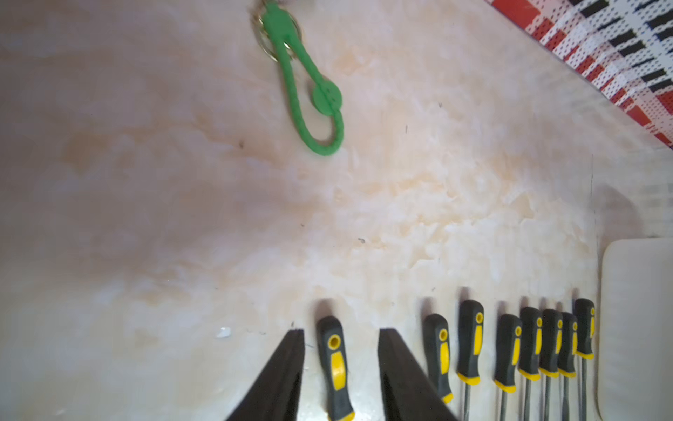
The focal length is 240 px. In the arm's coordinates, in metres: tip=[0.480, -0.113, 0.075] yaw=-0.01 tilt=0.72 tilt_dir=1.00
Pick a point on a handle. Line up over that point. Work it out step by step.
Handle: pixel (330, 332)
Where the gripper would land: (299, 303)
Error right in the image ≈ 0.017 m
Error up in the image ≈ -0.015 m
Image right, in the arm's axes = (cos(yaw), sin(yaw)) = (cos(-0.01), sin(-0.01)) = (1.000, -0.010)
Image up, in the arm's axes = (-sin(yaw), cos(yaw)) = (0.010, 1.000)
Move = error right × image right + error up × image up = 0.017 × (1.000, -0.010) + (-0.015) × (0.010, 1.000) = (0.017, -0.015) m
New position = tip + move = (0.480, -0.113) + (0.017, -0.015) = (0.497, -0.128) m
Distance to move = √(0.017² + (-0.015)²) = 0.023 m
Lined up already (within 0.02 m)? 0.023 ≥ 0.02, so no
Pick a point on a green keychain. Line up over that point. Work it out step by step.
Green keychain: pixel (281, 28)
Where the gripper would land: (299, 303)
Error right in the image ≈ -0.019 m
Error up in the image ≈ 0.160 m
Image right, in the arm's axes = (cos(yaw), sin(yaw)) = (cos(-0.01), sin(-0.01)) = (1.000, -0.010)
Image up, in the arm's axes = (-sin(yaw), cos(yaw)) = (0.010, 1.000)
Move = error right × image right + error up × image up = -0.019 × (1.000, -0.010) + 0.160 × (0.010, 1.000) = (-0.017, 0.160) m
New position = tip + move = (0.480, -0.113) + (-0.017, 0.160) = (0.463, 0.047) m
Distance to move = √((-0.017)² + 0.160²) = 0.161 m
Lined up already (within 0.02 m)? 0.161 ≥ 0.02, so no
